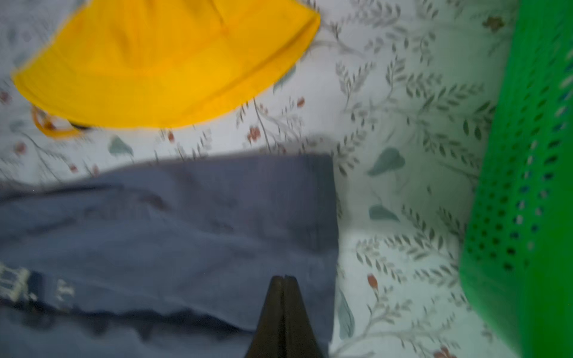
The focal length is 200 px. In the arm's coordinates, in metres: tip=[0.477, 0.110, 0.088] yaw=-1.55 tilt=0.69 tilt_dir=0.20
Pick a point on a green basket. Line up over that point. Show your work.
Green basket: at (516, 270)
Where the gripper would land: (295, 268)
Gap right in the picture ≈ 0.104 m
Gap up in the picture ≈ 0.010 m
Picture right, in the arm's axes = (cos(yaw), sin(yaw)) = (cos(-1.55), sin(-1.55)) = (0.021, -1.000)
Picture up, in the arm's axes = (-sin(yaw), cos(yaw)) = (1.000, 0.021)
Move = gap right × picture right + gap up × picture up = 0.104 × (0.021, -1.000) + 0.010 × (1.000, 0.021) = (0.012, -0.104) m
Goal = tip + move = (0.477, 0.110) + (0.012, -0.104) = (0.489, 0.006) m
Length of the move = √(0.012² + (-0.104)²) = 0.105 m
Lined up to begin with (within 0.02 m)? 0.105 ≥ 0.02, so no
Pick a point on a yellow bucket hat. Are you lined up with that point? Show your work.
Yellow bucket hat: at (152, 63)
Where the gripper would land: (295, 268)
Gap right in the picture ≈ -0.138 m
Gap up in the picture ≈ 0.171 m
Picture right, in the arm's axes = (cos(yaw), sin(yaw)) = (cos(-1.55), sin(-1.55)) = (0.021, -1.000)
Picture up, in the arm's axes = (-sin(yaw), cos(yaw)) = (1.000, 0.021)
Move = gap right × picture right + gap up × picture up = -0.138 × (0.021, -1.000) + 0.171 × (1.000, 0.021) = (0.168, 0.142) m
Goal = tip + move = (0.477, 0.110) + (0.168, 0.142) = (0.645, 0.252) m
Length of the move = √(0.168² + 0.142²) = 0.220 m
Lined up (within 0.02 m)? 0.220 ≥ 0.02, so no
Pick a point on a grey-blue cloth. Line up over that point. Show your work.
Grey-blue cloth: at (156, 249)
Where the gripper would land: (295, 268)
Gap right in the picture ≈ -0.114 m
Gap up in the picture ≈ 0.009 m
Picture right, in the arm's axes = (cos(yaw), sin(yaw)) = (cos(-1.55), sin(-1.55)) = (0.021, -1.000)
Picture up, in the arm's axes = (-sin(yaw), cos(yaw)) = (1.000, 0.021)
Move = gap right × picture right + gap up × picture up = -0.114 × (0.021, -1.000) + 0.009 × (1.000, 0.021) = (0.007, 0.114) m
Goal = tip + move = (0.477, 0.110) + (0.007, 0.114) = (0.484, 0.224) m
Length of the move = √(0.007² + 0.114²) = 0.114 m
Lined up to begin with (within 0.02 m)? 0.114 ≥ 0.02, so no
